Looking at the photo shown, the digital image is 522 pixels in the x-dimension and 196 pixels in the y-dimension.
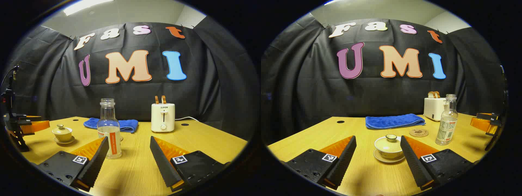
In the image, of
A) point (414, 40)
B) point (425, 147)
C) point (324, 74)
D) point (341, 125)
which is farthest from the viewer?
point (414, 40)

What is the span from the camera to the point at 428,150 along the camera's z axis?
8.7 cm

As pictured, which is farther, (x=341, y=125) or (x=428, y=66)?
(x=428, y=66)

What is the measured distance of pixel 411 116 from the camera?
21.09 inches

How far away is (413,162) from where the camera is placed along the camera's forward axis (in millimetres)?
71

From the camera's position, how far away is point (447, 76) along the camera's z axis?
27.78 inches

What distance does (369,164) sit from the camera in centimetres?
15.2

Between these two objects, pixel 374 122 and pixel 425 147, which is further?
pixel 374 122

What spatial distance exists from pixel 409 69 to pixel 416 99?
0.278m

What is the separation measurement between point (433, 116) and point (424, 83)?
31.1 cm

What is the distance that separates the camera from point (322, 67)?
52.0 centimetres

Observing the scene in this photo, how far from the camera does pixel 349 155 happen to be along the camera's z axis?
8.4cm

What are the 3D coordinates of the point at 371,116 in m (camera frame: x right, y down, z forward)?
(-0.157, 0.160, 0.648)

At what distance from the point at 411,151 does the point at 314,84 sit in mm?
795

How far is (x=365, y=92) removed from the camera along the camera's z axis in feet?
2.029

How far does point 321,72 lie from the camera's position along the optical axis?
524mm

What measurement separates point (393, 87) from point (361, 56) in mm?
371

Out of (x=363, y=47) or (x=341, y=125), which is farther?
(x=363, y=47)

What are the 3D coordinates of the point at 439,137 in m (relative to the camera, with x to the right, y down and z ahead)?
(0.167, 0.145, 0.228)

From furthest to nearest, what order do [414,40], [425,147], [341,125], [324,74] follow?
[414,40], [324,74], [341,125], [425,147]

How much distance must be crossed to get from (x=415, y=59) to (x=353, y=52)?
20.17 inches

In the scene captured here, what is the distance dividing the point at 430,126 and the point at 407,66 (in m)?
0.515

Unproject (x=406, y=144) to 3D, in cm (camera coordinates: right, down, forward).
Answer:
(2.5, 7.8, 11.2)
